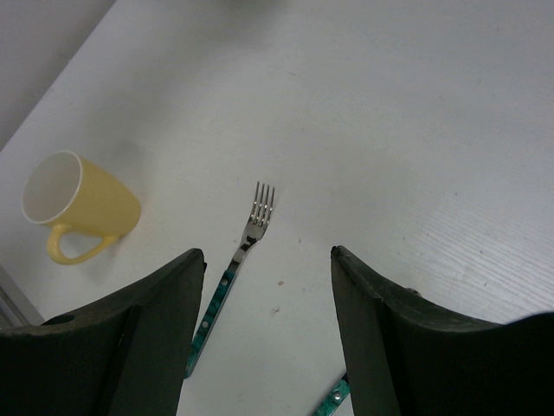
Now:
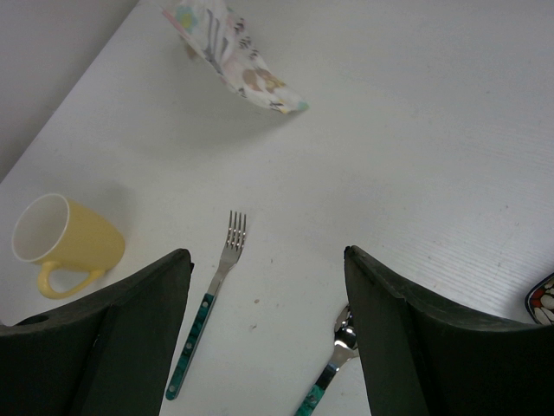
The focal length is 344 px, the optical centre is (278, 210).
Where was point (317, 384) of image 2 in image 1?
[344, 379]
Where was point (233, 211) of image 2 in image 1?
[260, 182]
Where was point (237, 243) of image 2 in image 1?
[262, 219]
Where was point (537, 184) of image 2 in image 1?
out of view
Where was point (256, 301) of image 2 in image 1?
[280, 283]
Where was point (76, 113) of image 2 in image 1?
[92, 63]
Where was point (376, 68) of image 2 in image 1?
[434, 27]
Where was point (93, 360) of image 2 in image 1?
on the gripper
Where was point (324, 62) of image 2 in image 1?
[372, 18]
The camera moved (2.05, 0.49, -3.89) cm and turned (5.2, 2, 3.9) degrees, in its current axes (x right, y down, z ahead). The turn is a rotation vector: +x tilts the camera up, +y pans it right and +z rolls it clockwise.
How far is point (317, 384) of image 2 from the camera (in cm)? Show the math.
Same point in image 1: (344, 379)
Lens distortion: small
Without the rotation = (344, 379) rotated by (-5.2, -2, -3.9) degrees = (348, 414)
Shift in x = 348 - 317 = 31 px
Pixels from centre = 348 - 278 = 70 px
Depth = (focal length × move right - pixels from centre × move ahead) / shift = (344 × 2.05 - 70 × (-3.89)) / 31 = (705.2 - (-272.3)) / 31 = 977.5 / 31 = 31.5 cm
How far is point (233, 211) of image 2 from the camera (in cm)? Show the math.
Same point in image 1: (260, 182)
Lens distortion: small
Without the rotation = (260, 182) rotated by (-5.2, -2, -3.9) degrees = (247, 215)
Shift in x = 247 - 233 = 14 px
Pixels from centre = 247 - 278 = -31 px
Depth = (focal length × move right - pixels from centre × move ahead) / shift = (344 × 2.05 - (-31) × (-3.89)) / 14 = (705.2 - 120.59) / 14 = 584.61 / 14 = 41.8 cm
